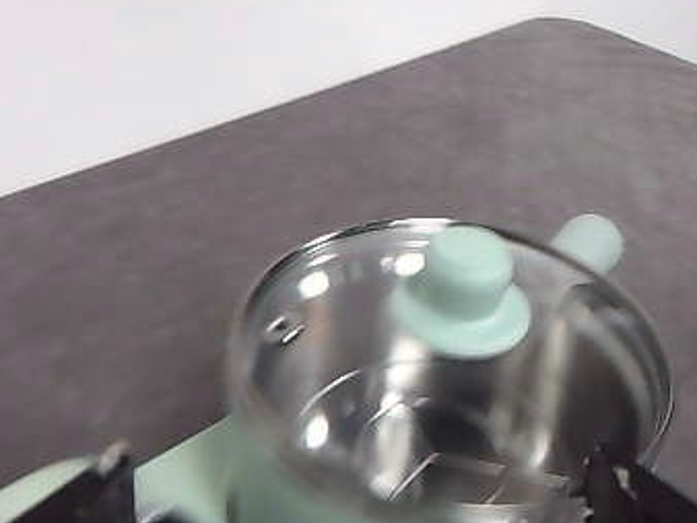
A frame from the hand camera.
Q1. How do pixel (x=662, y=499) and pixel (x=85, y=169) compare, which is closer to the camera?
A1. pixel (x=662, y=499)

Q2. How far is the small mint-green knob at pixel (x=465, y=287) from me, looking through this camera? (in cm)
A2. approx. 31.1 centimeters

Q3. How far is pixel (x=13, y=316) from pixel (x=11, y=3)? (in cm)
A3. approx. 20.5 centimeters

